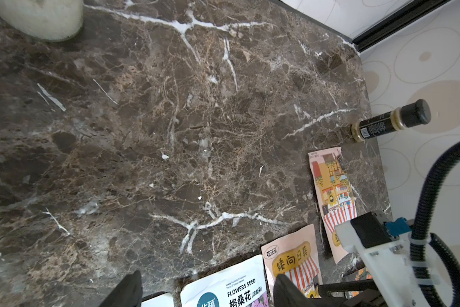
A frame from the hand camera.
With pixel x increasing to the right, is the black lid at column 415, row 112's x-coordinate minus the image centre's x positive or negative? Answer: Positive.
If this photo were rotated a full 360 degrees, would the black lid end up to the left or right of the marigold packet at column 334, row 191? Answer: Right.
